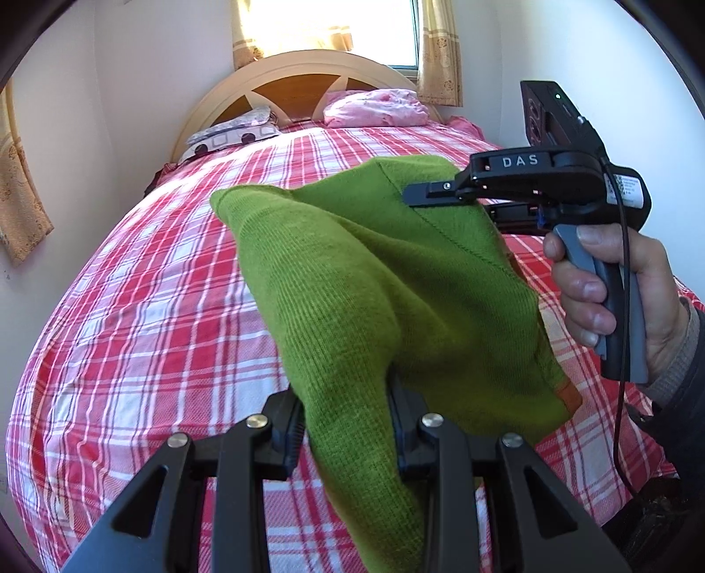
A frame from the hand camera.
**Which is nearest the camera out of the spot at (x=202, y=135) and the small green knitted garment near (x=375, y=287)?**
small green knitted garment near (x=375, y=287)

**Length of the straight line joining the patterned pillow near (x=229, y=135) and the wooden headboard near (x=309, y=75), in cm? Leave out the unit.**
65.4

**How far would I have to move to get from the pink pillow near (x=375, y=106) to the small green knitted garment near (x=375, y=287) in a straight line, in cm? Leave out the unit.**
147.4

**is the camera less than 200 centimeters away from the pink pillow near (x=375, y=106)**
yes

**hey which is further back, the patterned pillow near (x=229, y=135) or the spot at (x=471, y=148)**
patterned pillow near (x=229, y=135)

